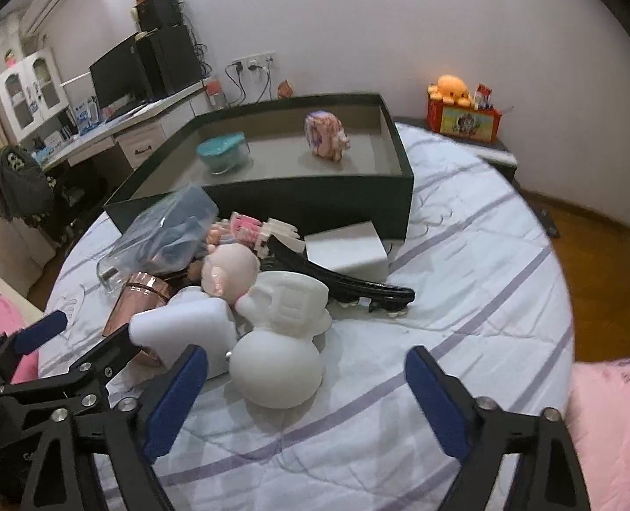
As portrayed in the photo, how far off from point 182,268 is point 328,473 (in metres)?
0.146

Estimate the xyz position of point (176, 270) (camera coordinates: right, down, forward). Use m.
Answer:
(-0.090, 0.009, 0.158)

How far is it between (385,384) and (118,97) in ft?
6.203

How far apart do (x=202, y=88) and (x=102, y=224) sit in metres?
1.198

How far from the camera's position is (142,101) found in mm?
1051

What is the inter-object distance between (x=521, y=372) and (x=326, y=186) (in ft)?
0.567

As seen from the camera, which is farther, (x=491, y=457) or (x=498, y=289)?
(x=498, y=289)

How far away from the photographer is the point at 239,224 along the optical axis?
0.173 m

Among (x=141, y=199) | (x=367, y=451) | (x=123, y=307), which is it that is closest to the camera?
(x=367, y=451)

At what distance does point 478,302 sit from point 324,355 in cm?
10.6

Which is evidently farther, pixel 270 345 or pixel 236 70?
pixel 236 70

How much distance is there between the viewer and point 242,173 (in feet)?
0.977

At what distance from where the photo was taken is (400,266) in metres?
0.182

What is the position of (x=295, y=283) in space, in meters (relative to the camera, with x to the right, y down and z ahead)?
(-0.009, 0.013, 0.125)

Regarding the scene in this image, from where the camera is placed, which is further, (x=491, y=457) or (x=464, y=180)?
(x=464, y=180)

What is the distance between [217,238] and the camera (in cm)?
16.6

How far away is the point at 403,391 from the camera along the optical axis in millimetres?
124

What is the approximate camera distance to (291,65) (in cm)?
110.3

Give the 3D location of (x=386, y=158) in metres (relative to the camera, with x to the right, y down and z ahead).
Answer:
(0.080, -0.109, 0.279)

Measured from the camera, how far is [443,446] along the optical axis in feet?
0.209

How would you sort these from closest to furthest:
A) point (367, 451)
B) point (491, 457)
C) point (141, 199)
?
point (491, 457) → point (367, 451) → point (141, 199)

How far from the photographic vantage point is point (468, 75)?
93.7 cm

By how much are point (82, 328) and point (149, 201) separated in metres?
0.134
